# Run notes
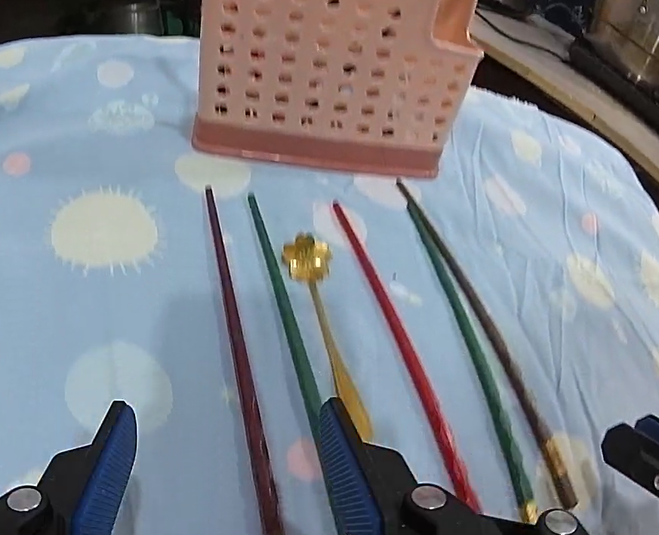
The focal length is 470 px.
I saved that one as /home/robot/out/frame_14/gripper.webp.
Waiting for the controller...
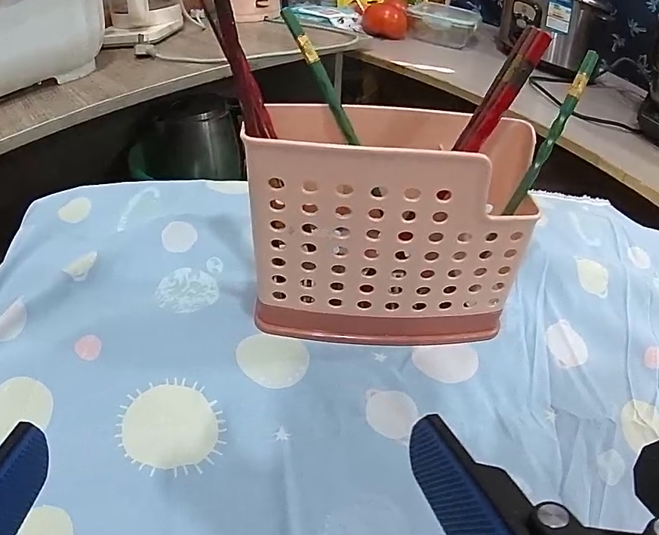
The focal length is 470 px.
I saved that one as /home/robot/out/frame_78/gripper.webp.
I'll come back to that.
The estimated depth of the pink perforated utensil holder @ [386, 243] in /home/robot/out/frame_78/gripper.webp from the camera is 27.5 centimeters.
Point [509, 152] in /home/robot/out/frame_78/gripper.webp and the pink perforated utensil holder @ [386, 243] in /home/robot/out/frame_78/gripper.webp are 11.6 centimeters apart.
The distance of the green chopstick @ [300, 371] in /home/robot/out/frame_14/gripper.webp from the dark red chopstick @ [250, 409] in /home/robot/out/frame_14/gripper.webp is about 3.0 centimeters.
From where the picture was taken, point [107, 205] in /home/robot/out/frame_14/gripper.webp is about 24.7 centimeters away.
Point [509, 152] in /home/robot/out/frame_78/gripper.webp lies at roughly 30.0 centimeters from the camera.
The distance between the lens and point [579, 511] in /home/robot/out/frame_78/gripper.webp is 23.4 centimeters.
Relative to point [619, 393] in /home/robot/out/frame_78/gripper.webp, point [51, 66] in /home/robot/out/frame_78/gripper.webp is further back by 22.8 centimeters.
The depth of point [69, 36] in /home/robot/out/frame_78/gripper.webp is 51.3 centimeters.
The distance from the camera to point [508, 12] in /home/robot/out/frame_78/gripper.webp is 82.4 centimeters.
